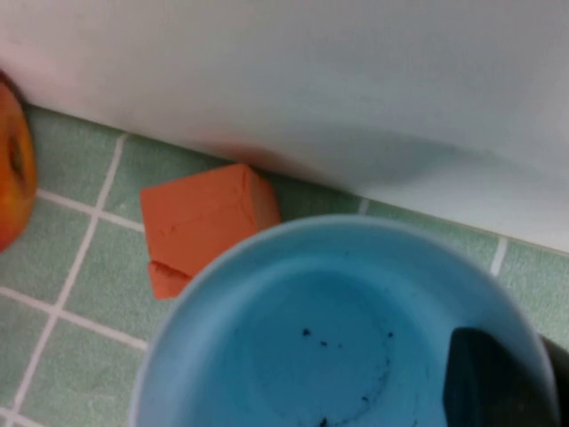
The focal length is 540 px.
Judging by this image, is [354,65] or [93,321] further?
[93,321]

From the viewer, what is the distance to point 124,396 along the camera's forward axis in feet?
0.713

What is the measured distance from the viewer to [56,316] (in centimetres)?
22.8

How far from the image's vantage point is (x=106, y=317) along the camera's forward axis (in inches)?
8.83

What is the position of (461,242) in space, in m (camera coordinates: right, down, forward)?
(0.075, 0.009, 0.219)

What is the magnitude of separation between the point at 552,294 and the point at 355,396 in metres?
0.105

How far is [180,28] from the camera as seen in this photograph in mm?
125

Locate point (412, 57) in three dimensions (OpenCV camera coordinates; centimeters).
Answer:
(2.7, -3.2, 10.7)

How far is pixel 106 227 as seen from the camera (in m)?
0.233

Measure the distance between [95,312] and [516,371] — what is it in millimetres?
177

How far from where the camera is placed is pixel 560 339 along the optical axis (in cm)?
20.5

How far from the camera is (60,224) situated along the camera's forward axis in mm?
237

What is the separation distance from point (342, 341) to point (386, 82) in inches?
2.92

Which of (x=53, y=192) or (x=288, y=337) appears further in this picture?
(x=53, y=192)

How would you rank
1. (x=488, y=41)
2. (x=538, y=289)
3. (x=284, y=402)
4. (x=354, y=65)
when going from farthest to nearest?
(x=538, y=289) → (x=284, y=402) → (x=354, y=65) → (x=488, y=41)

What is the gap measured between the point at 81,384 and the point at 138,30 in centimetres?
15.0

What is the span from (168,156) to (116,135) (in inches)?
1.05

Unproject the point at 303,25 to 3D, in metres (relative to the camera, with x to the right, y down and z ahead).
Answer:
(0.005, -0.039, 0.109)

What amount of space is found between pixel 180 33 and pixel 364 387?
10.4 cm

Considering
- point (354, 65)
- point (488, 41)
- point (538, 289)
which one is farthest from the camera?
point (538, 289)

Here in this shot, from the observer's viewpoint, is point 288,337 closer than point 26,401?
Yes

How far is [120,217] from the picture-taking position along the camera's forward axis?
233mm

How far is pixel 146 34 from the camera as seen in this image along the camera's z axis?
133mm
